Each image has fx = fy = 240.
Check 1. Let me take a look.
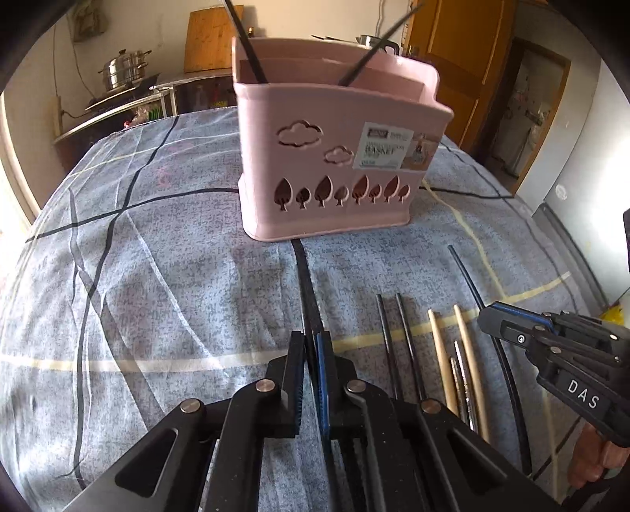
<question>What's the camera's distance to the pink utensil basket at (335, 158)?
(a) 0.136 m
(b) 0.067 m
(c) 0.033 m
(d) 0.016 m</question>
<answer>a</answer>
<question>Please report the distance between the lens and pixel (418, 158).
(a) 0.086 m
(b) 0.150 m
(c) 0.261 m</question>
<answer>b</answer>
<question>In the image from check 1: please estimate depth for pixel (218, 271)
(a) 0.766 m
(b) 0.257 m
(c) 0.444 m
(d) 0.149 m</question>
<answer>d</answer>
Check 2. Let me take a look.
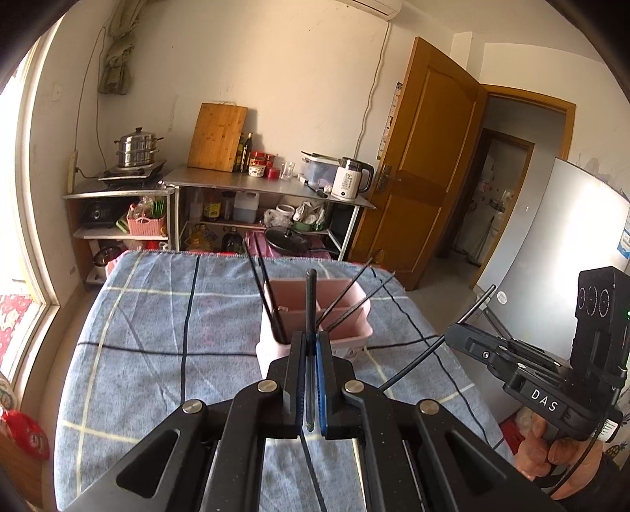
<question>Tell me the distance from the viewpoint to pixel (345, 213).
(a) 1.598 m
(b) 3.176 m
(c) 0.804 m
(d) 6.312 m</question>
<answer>a</answer>
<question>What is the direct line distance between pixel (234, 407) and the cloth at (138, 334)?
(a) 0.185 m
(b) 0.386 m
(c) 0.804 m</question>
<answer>b</answer>
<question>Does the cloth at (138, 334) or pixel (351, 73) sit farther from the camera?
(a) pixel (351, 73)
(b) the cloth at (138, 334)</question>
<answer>a</answer>
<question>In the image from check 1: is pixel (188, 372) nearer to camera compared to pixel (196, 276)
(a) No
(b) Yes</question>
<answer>b</answer>
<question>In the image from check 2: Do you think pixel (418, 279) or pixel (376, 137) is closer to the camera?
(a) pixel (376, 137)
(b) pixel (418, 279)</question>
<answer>a</answer>
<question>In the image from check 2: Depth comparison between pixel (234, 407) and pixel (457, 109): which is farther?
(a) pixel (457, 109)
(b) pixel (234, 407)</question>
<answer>a</answer>
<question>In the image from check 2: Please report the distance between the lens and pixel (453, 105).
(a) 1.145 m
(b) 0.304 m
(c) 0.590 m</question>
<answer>a</answer>
